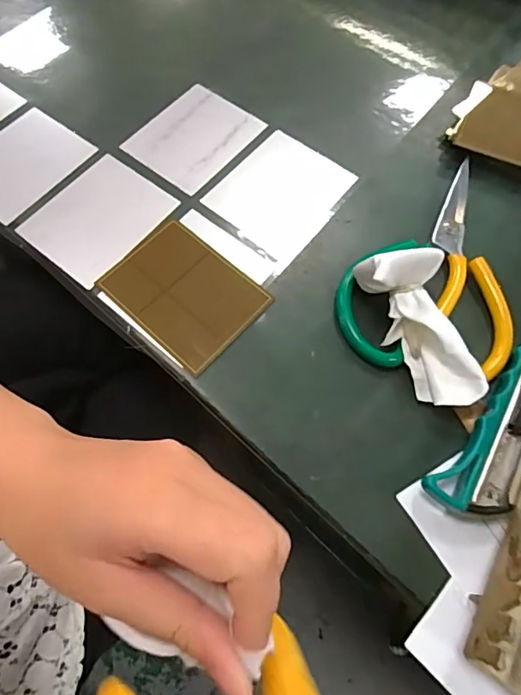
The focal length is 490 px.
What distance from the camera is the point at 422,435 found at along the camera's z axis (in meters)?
0.315

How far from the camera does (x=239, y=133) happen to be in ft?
1.273

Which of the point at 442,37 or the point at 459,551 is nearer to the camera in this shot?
the point at 459,551

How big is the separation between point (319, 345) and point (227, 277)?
3.03 inches

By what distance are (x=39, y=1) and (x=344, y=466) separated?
51.6 cm

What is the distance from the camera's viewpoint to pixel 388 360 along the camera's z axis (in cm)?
32.6

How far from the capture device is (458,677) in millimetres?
274

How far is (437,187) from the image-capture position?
38.8 centimetres

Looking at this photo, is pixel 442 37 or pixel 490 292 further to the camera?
pixel 442 37

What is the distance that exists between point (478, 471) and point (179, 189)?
10.50 inches

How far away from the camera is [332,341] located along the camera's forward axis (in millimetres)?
331

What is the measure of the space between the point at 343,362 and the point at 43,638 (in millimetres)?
287

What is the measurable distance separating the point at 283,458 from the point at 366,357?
85 mm

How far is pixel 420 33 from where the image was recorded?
19.14 inches

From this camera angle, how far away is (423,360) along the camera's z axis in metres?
0.319

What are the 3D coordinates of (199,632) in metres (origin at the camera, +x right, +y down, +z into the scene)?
(-0.023, 0.092, 0.172)

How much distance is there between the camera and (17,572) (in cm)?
31.8

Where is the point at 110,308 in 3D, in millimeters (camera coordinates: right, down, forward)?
(-106, -29, 322)

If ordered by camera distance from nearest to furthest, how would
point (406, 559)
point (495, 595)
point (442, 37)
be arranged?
point (495, 595)
point (406, 559)
point (442, 37)

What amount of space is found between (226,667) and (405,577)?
149 millimetres

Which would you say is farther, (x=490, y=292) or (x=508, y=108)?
(x=508, y=108)

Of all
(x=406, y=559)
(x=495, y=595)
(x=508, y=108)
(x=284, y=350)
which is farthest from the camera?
(x=508, y=108)

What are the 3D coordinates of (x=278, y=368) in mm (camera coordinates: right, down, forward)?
(8, 10, 322)
